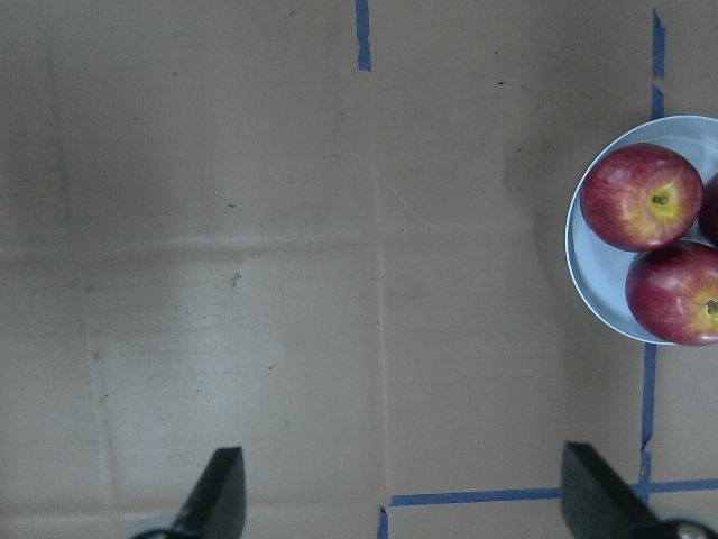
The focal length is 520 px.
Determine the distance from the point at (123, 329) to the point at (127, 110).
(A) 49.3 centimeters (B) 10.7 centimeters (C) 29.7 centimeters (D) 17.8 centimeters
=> (D) 17.8 centimeters
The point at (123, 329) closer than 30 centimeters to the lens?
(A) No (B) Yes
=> (A) No
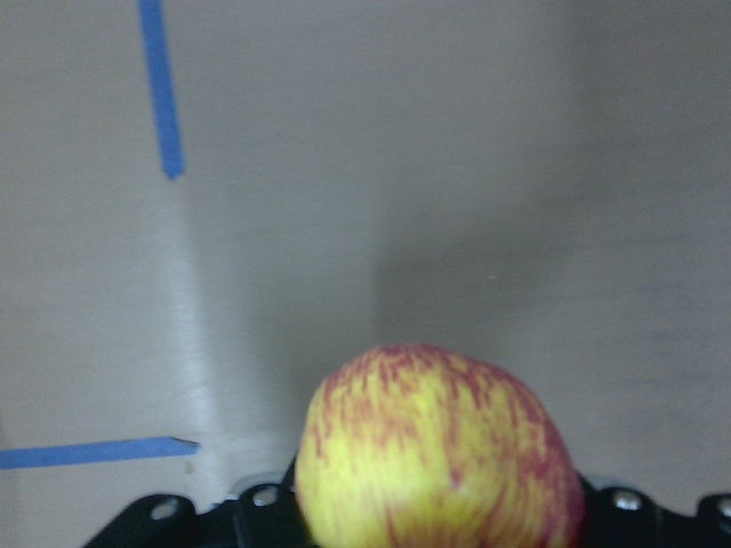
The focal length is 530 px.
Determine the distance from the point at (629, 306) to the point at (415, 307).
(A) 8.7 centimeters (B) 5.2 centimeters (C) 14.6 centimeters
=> (A) 8.7 centimeters
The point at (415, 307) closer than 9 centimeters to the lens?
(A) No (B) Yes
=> (A) No
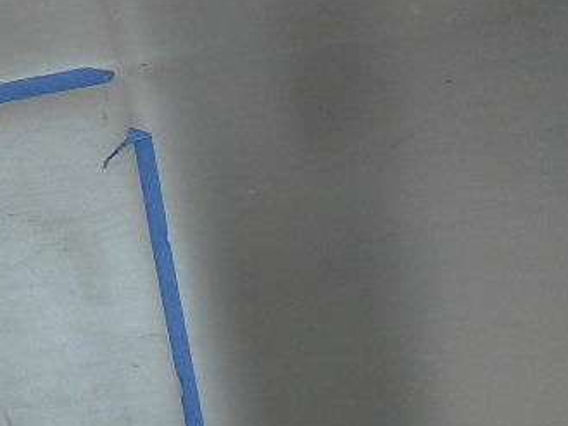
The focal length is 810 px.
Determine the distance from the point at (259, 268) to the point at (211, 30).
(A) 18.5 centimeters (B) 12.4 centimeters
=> (B) 12.4 centimeters
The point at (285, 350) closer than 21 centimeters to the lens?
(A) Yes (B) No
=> (B) No
